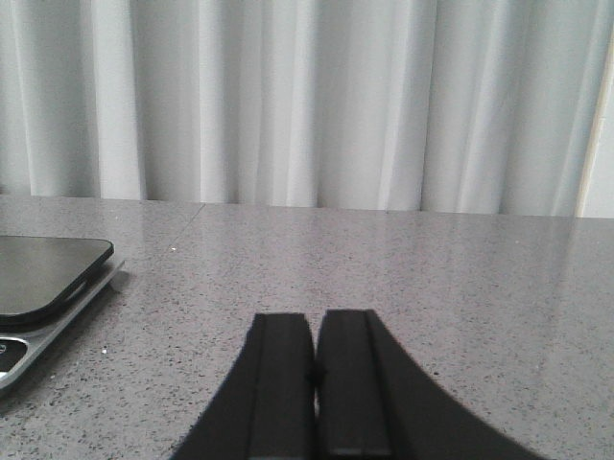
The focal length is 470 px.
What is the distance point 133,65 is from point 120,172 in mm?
157

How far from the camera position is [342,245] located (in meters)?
0.564

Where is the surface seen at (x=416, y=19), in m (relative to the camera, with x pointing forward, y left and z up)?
(0.644, -0.153, 0.270)

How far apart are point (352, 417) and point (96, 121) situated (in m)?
0.747

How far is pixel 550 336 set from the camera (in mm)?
381

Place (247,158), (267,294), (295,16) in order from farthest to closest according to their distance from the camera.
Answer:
(247,158) → (295,16) → (267,294)

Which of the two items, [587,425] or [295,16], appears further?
[295,16]

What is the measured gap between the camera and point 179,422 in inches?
10.59

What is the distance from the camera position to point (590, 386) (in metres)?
0.320

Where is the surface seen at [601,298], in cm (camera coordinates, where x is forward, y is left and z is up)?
(45.4, -28.3, -7.6)

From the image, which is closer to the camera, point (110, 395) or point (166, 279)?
point (110, 395)

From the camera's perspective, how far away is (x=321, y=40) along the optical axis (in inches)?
26.14

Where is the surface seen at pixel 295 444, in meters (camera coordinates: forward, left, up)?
(0.065, 0.001, -0.031)

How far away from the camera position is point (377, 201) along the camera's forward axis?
746 millimetres

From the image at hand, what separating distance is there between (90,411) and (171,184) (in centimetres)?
50.4

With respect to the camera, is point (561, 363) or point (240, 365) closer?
point (240, 365)

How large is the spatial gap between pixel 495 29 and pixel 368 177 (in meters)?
0.267

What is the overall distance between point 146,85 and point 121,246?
282 millimetres

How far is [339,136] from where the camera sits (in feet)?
2.360

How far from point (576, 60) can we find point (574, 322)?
44.4 cm

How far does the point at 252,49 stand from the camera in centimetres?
68.2

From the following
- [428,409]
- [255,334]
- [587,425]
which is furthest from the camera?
[587,425]

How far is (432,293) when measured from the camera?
44.7 cm
